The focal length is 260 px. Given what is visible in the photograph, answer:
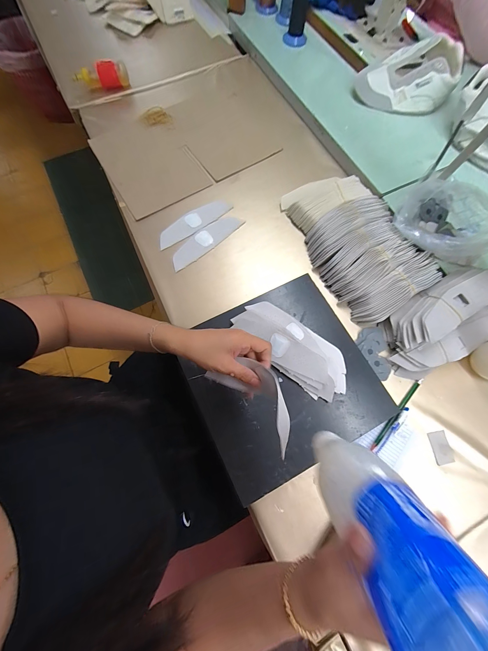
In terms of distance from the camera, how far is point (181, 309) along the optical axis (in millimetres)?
534

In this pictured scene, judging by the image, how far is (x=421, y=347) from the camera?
453mm

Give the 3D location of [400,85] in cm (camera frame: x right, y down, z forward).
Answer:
(39.3, -60.3, 64.2)

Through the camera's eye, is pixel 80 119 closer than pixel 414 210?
No

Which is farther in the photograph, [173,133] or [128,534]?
[173,133]

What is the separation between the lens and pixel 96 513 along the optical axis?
0.210 m

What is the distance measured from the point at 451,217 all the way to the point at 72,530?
74.6cm

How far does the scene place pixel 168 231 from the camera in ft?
1.843

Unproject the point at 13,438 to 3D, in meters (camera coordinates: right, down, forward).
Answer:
(-0.170, 0.083, 0.188)

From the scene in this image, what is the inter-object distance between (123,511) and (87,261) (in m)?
1.830

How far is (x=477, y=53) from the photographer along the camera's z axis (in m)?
0.699

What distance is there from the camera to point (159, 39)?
801 millimetres

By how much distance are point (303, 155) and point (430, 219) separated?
33.5 cm

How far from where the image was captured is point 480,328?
463 millimetres

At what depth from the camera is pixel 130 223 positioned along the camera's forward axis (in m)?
0.591

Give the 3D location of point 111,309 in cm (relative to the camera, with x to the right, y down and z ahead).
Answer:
(-19.4, -2.4, 37.4)

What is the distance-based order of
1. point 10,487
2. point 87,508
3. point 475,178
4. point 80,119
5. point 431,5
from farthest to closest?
point 431,5 → point 80,119 → point 475,178 → point 87,508 → point 10,487

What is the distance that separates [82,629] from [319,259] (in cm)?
55.5

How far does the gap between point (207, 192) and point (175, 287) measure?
253 millimetres

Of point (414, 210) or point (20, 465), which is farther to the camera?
point (414, 210)

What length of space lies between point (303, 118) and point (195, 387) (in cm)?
73.1

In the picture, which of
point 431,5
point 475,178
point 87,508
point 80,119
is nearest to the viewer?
point 87,508

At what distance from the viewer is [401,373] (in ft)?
1.560
